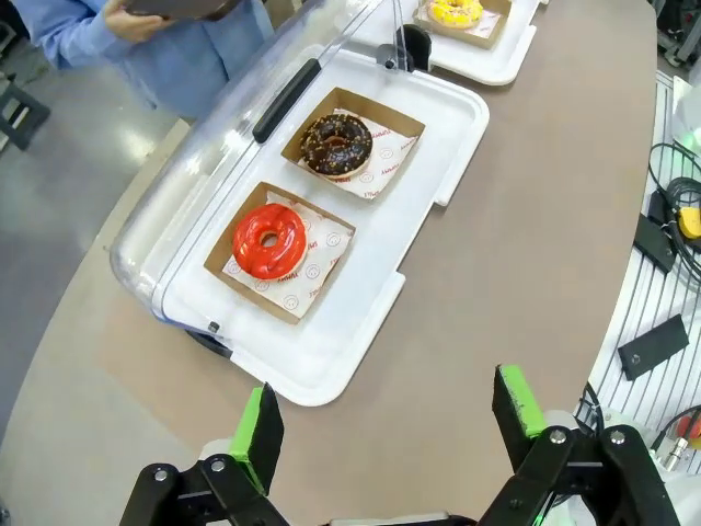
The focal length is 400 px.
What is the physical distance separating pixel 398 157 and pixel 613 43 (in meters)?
0.516

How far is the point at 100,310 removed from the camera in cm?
145.7

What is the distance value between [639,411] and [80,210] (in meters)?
2.217

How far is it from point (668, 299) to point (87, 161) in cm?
239.9

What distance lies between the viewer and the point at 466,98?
1.630ft

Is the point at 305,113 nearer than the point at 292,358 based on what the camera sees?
No

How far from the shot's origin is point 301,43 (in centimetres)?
35.2

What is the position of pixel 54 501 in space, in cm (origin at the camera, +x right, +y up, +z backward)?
(-136.3, -108.4, -122.1)

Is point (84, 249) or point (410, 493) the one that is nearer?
point (410, 493)

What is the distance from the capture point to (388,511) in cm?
38.4

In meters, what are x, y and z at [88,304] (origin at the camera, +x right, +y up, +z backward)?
(-1.143, -0.161, -1.475)

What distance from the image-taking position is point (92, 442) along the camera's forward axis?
1.290 m

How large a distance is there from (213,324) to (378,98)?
0.378 m

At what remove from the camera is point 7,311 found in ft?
5.098

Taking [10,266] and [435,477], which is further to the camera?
[10,266]

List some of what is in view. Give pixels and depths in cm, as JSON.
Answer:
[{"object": "cardboard box", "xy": [322, 255], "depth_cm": 46.6}]

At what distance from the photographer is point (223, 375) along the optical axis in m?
0.450

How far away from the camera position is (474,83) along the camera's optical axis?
0.529 meters
